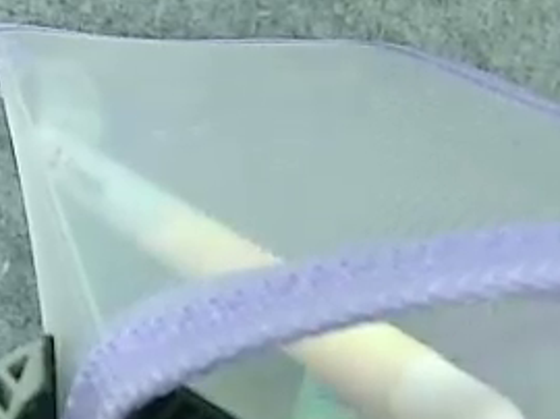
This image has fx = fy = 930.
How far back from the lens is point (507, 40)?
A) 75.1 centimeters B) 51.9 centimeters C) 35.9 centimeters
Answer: C) 35.9 centimeters
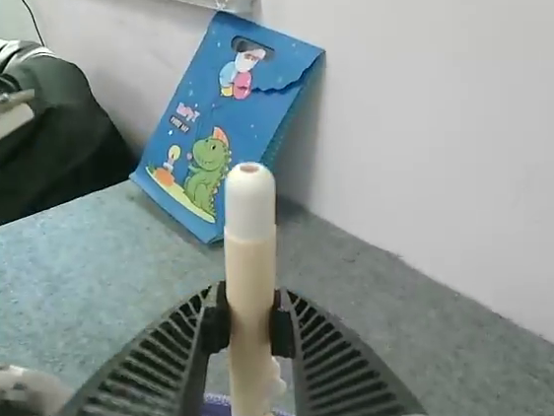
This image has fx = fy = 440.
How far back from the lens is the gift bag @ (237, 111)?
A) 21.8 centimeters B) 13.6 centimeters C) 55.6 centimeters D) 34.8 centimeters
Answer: C) 55.6 centimeters
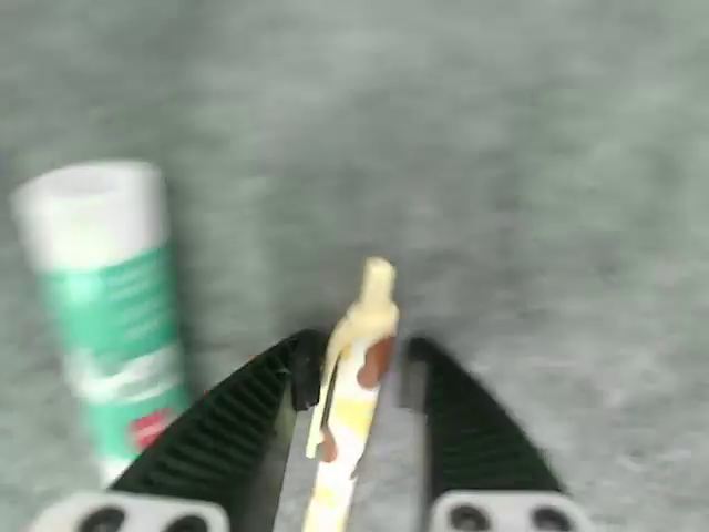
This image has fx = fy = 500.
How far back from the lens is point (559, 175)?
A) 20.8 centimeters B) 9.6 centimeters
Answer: B) 9.6 centimeters
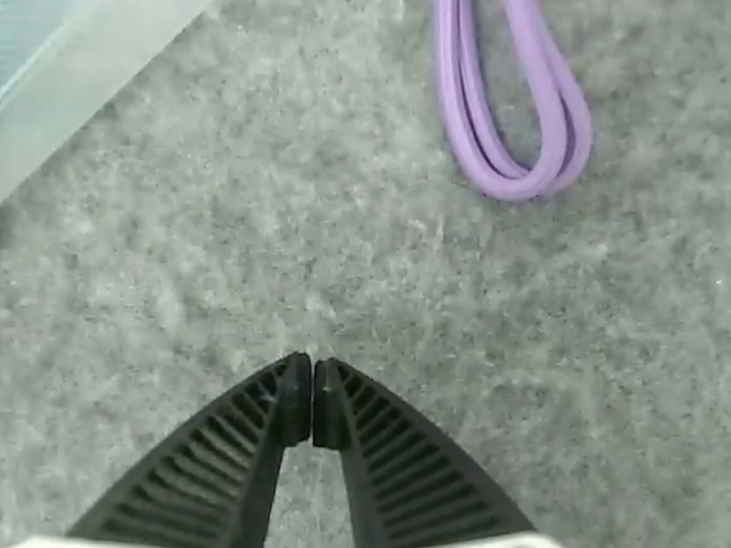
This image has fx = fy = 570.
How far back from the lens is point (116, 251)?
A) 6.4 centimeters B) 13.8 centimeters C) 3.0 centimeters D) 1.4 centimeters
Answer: B) 13.8 centimeters
